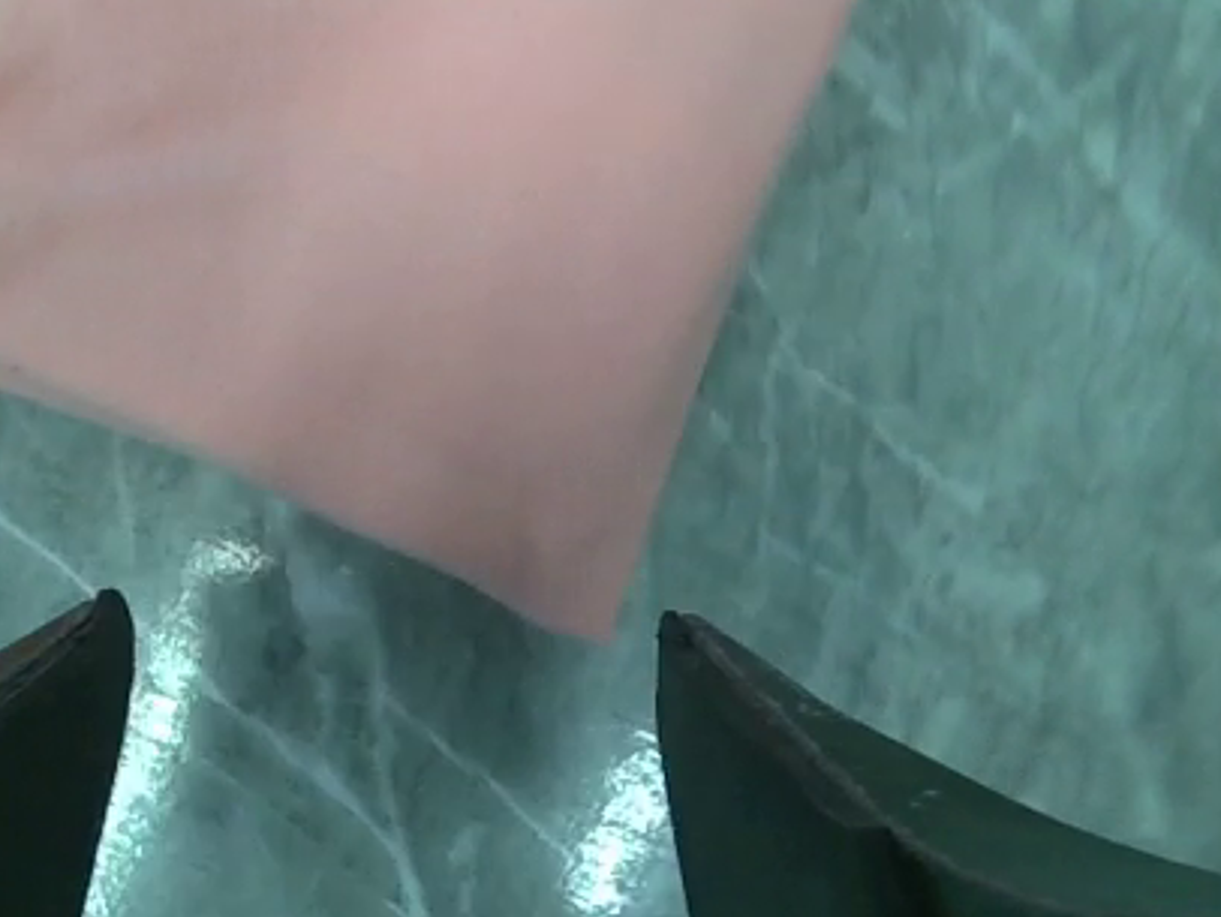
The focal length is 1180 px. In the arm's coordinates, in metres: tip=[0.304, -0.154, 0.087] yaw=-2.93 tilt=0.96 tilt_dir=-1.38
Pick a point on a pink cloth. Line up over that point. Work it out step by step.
Pink cloth: pixel (317, 127)
Where the gripper would land: (400, 620)
Offset right in the picture ~ -0.016 m
Offset up in the picture ~ 0.090 m
Picture right, in the arm's axes = (cos(yaw), sin(yaw)) = (cos(-2.93), sin(-2.93)) = (-0.978, -0.210)
Picture up, in the arm's axes = (-sin(yaw), cos(yaw)) = (0.210, -0.978)
Move = offset right * picture right + offset up * picture up = -0.016 * (-0.978, -0.210) + 0.090 * (0.210, -0.978) = (0.035, -0.085) m
Goal = tip + move = (0.304, -0.154) + (0.035, -0.085) = (0.339, -0.239) m
Length of the move = sqrt(0.035**2 + (-0.085)**2) = 0.092 m
Lined up already (within 0.02 m)? 0.092 >= 0.02, so no
